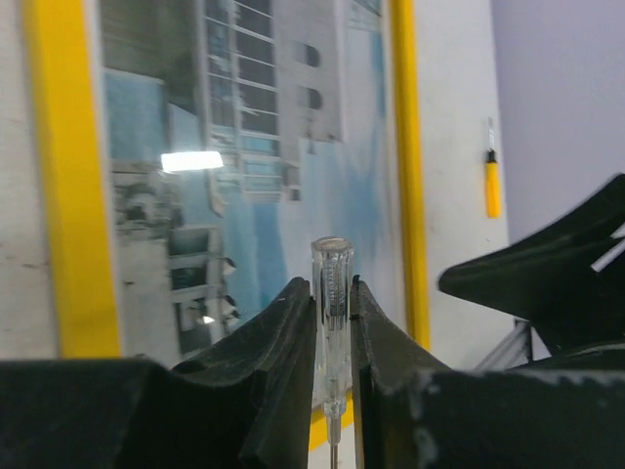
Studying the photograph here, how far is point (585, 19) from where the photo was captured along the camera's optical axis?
60.1 centimetres

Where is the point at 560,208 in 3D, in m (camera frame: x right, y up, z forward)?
(0.409, 0.043, 0.665)

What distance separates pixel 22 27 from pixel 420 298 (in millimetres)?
379

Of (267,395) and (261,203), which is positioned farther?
(261,203)

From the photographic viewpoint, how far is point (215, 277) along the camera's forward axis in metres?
0.28

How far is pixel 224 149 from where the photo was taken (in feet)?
0.94

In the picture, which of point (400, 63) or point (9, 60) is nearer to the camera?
point (9, 60)

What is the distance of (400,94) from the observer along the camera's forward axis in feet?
1.44

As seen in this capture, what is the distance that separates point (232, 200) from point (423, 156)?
0.894ft

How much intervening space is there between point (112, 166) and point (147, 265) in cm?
5.8

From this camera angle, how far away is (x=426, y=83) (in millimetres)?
490

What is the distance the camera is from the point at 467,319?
1.851ft

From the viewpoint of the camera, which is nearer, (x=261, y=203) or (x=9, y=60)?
(x=9, y=60)

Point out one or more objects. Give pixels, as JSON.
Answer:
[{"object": "clear screwdriver", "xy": [332, 266]}]

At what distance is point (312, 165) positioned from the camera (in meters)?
0.35

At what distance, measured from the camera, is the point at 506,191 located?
72.0 centimetres

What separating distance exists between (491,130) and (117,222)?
57.0 cm

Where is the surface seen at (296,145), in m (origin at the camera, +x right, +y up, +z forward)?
(-0.012, 0.070, 0.336)
